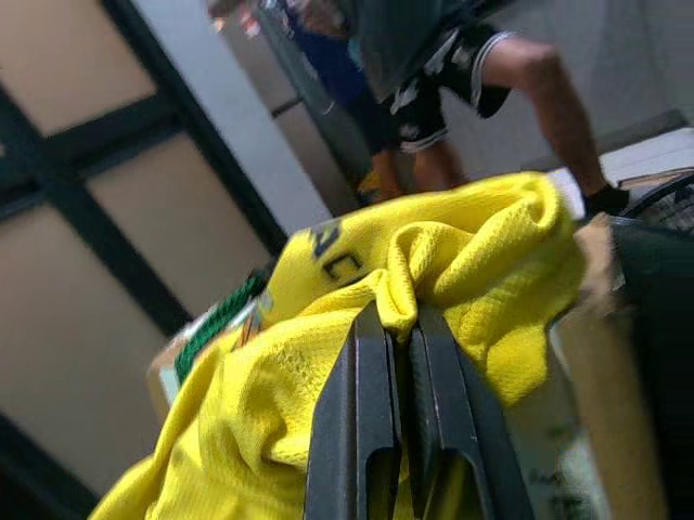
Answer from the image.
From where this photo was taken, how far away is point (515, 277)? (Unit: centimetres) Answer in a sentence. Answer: It's about 10.5cm away.
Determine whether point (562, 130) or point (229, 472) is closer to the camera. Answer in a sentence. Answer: It's point (229, 472).
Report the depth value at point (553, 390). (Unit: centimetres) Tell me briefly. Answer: Roughly 10.9cm from the viewpoint.
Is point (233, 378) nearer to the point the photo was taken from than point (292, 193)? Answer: Yes
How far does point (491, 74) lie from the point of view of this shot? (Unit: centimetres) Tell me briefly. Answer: Roughly 96.0cm from the viewpoint.
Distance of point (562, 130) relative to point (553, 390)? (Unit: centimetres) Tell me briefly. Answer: approx 97.1cm
